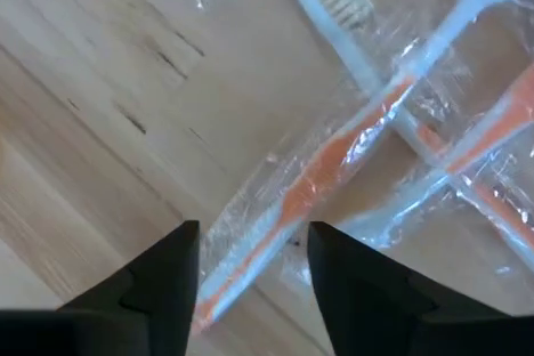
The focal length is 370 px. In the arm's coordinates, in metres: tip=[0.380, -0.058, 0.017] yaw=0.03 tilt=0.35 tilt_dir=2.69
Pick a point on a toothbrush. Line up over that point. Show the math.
Toothbrush: pixel (334, 164)
Where the gripper would land: (269, 211)
Error right in the image ≈ 0.021 m
Error up in the image ≈ 0.018 m
Image right, in the arm's axes = (cos(yaw), sin(yaw)) = (cos(0.03), sin(0.03)) = (1.000, 0.030)
Image up, in the arm's axes = (-sin(yaw), cos(yaw)) = (-0.030, 1.000)
Move = error right × image right + error up × image up = 0.021 × (1.000, 0.030) + 0.018 × (-0.030, 1.000) = (0.020, 0.019) m
Target = tip + move = (0.380, -0.058) + (0.020, 0.019) = (0.400, -0.039) m
Length of the move = √(0.020² + 0.019²) = 0.028 m
Lined up before the move (within 0.02 m)? 0.028 ≥ 0.02, so no
